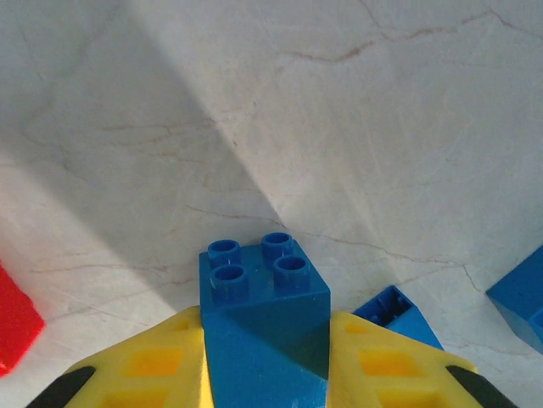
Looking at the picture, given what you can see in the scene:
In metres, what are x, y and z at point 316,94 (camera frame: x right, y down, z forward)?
(0.015, -0.033, 0.100)

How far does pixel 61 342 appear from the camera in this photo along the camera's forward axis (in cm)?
10.8

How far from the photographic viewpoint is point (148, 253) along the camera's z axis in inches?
4.11

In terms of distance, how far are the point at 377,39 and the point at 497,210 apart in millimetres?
78

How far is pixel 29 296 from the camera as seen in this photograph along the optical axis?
101 millimetres

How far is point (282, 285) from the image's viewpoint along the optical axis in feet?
0.27

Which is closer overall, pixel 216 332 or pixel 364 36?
pixel 216 332

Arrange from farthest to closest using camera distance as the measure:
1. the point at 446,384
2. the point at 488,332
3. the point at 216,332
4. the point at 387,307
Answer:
the point at 488,332
the point at 387,307
the point at 216,332
the point at 446,384

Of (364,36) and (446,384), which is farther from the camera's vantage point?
(364,36)

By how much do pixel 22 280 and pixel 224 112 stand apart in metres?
0.08

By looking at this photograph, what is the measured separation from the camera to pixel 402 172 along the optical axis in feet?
0.37

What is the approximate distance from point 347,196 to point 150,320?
78 mm

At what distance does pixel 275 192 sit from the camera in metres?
0.11

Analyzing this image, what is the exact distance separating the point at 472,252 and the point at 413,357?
3.13 inches

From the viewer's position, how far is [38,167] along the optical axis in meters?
0.09

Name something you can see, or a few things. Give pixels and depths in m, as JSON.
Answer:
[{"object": "blue brick", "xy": [262, 293], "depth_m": 0.081}]

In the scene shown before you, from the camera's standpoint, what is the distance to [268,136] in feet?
0.33

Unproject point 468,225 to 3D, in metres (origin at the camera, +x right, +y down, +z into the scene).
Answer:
(0.075, 0.008, 0.123)
